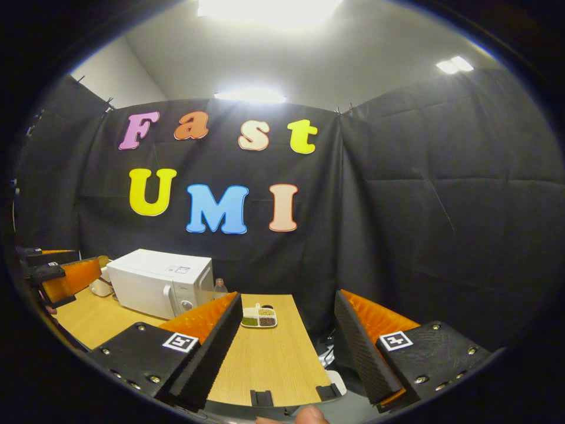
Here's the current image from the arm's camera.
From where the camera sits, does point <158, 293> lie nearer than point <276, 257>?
Yep
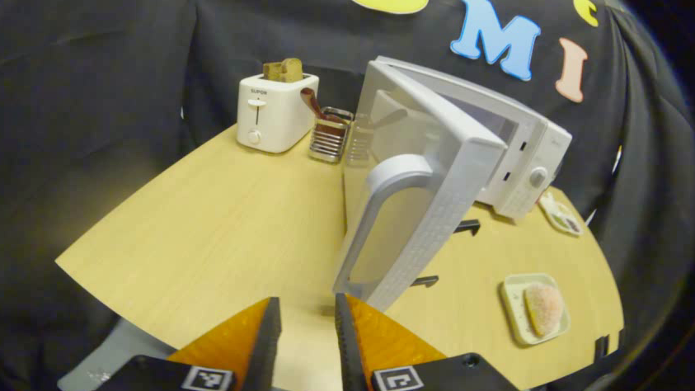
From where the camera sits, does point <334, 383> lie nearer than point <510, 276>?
Yep
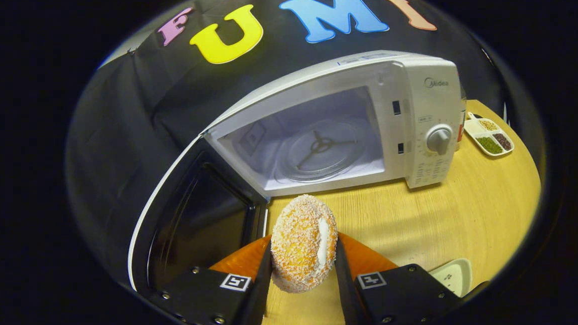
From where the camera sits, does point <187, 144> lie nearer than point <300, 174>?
Nope
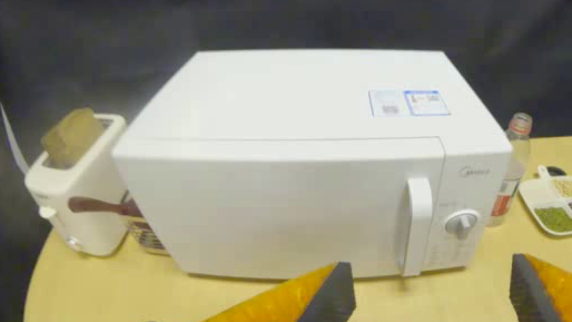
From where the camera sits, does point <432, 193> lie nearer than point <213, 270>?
Yep
